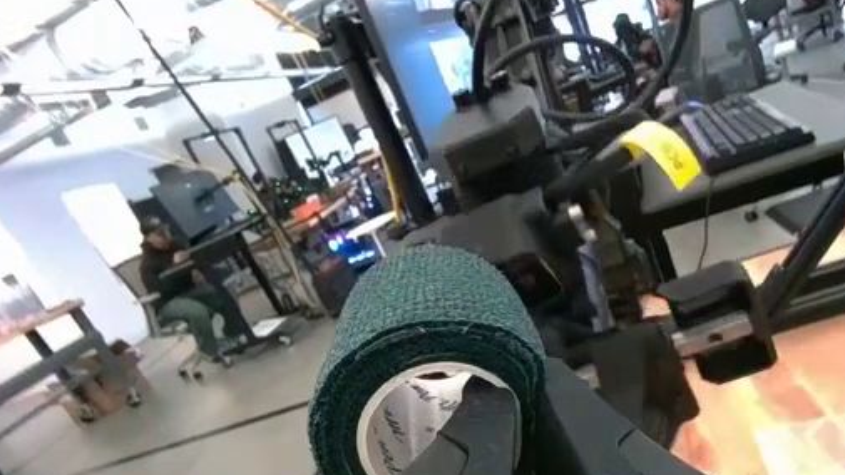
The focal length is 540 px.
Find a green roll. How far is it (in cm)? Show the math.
Position in the image: (437, 328)
Edges: (313, 396), (531, 321)
Size in the image = sqrt((531 - 313)^2 + (396 - 321)^2) = 231 px
Real size ≈ 4.3 cm
Distance = focal length * real size / size in the image = 540 * 4.3 / 231 = 10.1 cm
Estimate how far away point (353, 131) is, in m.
5.009
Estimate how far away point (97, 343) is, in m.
4.397
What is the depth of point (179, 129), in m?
4.718
